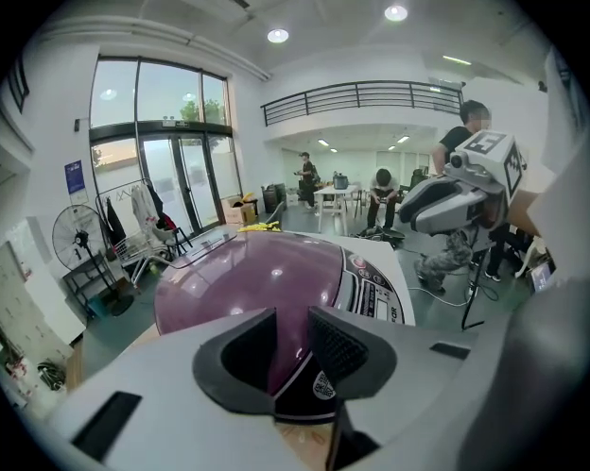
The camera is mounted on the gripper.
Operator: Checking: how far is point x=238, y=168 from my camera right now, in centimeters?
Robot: 387.9 cm.
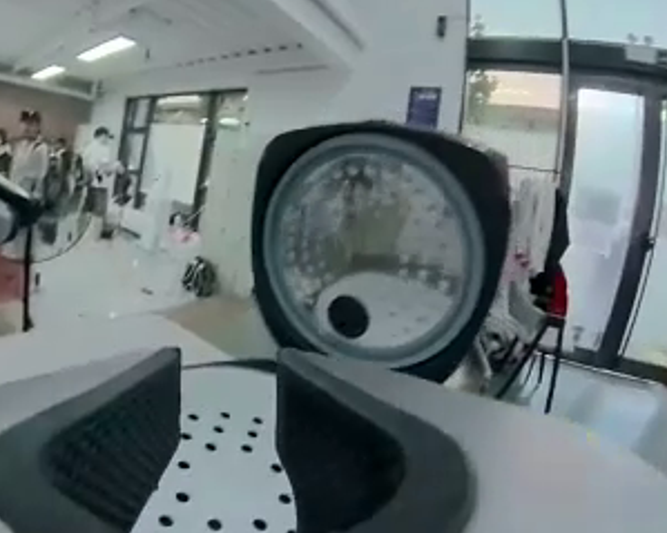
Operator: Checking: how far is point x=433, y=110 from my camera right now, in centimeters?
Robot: 286.6 cm.
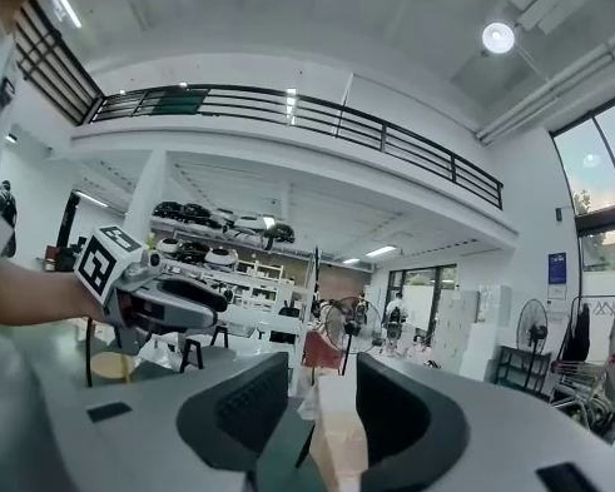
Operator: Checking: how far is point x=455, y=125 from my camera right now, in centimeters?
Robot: 284.9 cm.
